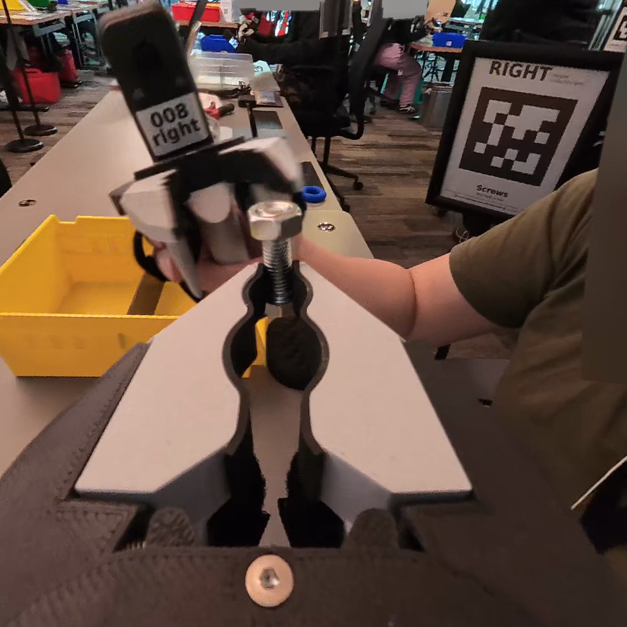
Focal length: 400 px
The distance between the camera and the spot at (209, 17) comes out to 136.3 inches.
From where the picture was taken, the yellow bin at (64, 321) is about 14.6 inches away.
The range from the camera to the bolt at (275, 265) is 5.2 inches.
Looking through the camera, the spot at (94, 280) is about 22.3 inches away.
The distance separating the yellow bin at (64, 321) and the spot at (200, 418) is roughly 14.6 inches.
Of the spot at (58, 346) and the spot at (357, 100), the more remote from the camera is the spot at (357, 100).
